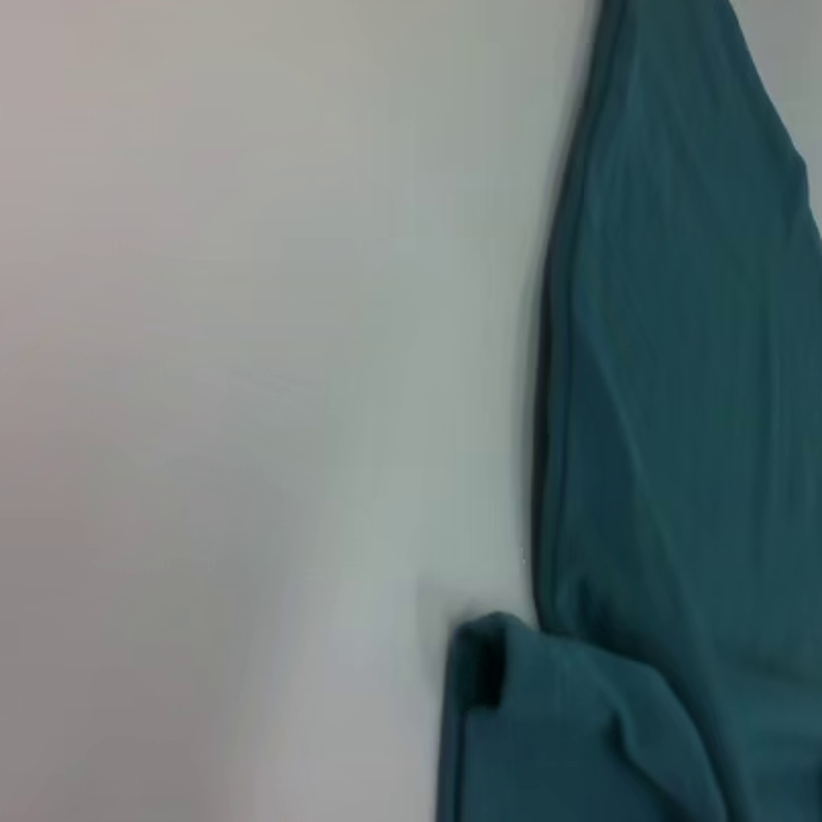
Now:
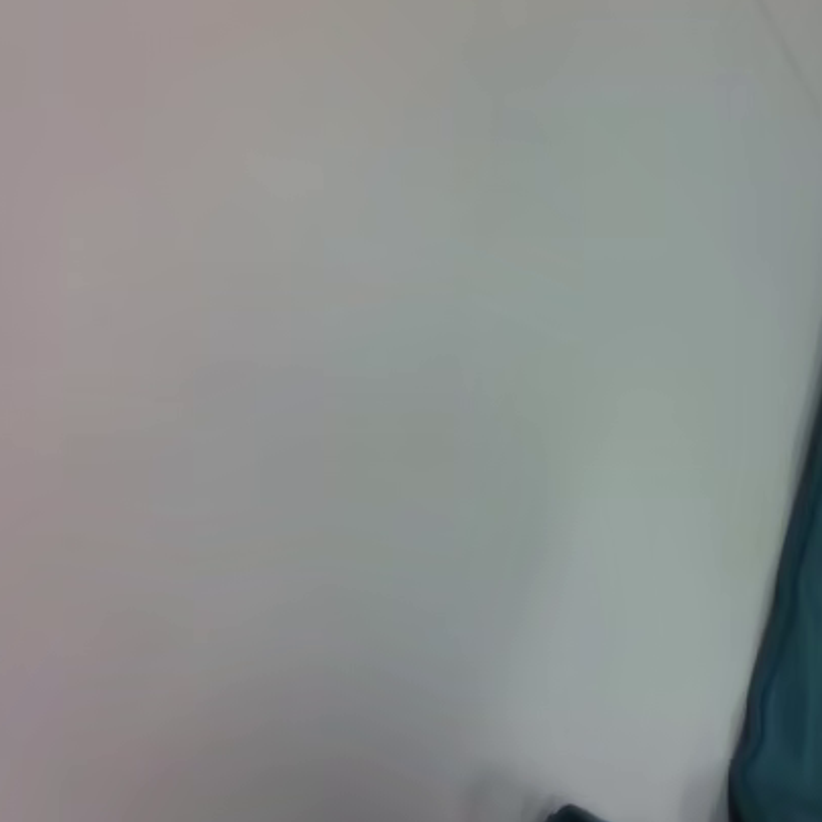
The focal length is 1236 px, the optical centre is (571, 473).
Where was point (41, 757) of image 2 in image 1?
out of view
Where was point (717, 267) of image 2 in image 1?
out of view
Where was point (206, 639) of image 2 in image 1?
out of view
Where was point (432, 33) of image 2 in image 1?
out of view
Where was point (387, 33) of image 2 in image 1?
out of view
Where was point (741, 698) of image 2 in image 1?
[489, 414]
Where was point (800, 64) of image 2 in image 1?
out of view
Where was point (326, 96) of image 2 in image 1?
out of view
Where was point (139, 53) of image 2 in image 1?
out of view
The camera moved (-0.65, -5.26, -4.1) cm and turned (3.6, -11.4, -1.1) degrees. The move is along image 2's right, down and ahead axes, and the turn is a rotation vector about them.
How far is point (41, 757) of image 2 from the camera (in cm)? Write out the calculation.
Match in image 1: out of view, so can't triangulate
Depth by eye ≈ 16.1 cm
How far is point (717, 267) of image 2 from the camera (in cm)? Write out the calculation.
Match in image 1: out of view, so can't triangulate
Depth by eye ≈ 36.0 cm
